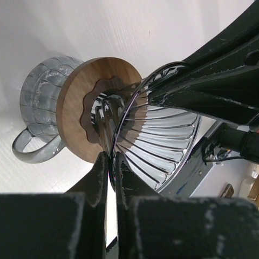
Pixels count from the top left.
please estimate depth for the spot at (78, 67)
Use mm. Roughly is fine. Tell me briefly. The camera is 176mm from the spot at (78, 67).
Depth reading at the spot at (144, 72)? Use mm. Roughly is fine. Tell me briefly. 363mm from the camera.
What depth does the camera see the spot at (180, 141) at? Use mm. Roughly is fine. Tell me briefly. The spot at (180, 141) sits about 206mm away.
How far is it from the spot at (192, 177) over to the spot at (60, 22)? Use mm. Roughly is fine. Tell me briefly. Roughly 489mm in a straight line.
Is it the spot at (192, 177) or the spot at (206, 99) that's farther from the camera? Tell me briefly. The farther one is the spot at (192, 177).
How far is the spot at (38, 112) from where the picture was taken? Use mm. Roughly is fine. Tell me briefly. The depth is 219mm.
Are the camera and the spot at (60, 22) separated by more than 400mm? no
